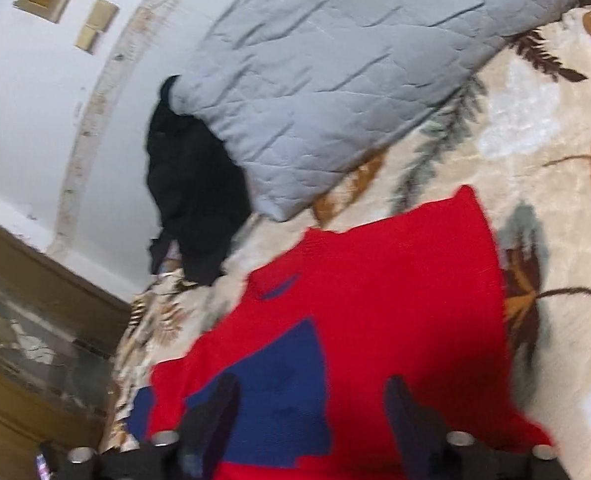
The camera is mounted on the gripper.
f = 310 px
Estimate depth: the grey quilted pillow at x=353, y=57. Report lengths in centimeters. Number only.
Answer: 29.8
From where the camera sits, does the point at x=380, y=169 lie nearer than the point at x=205, y=243? Yes or no?
Answer: Yes
closer one? the point at x=355, y=132 / the point at x=89, y=354
Answer: point at x=355, y=132
